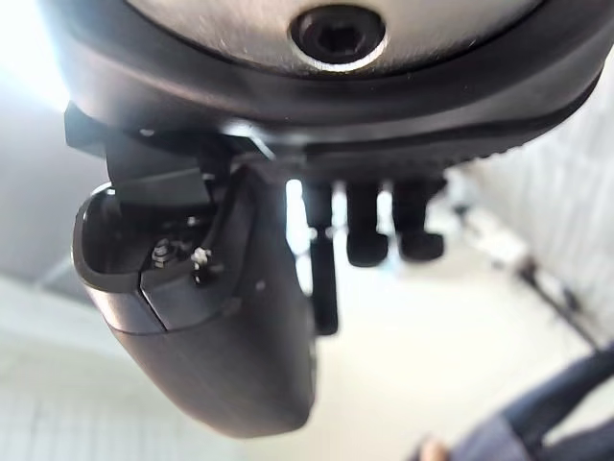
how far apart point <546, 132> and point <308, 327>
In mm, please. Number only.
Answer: 71
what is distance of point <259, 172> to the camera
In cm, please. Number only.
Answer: 6.4
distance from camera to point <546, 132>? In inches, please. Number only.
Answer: 2.4
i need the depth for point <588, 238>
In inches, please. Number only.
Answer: 42.3
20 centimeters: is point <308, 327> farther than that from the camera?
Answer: no
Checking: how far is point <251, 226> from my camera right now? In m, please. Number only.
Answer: 0.059
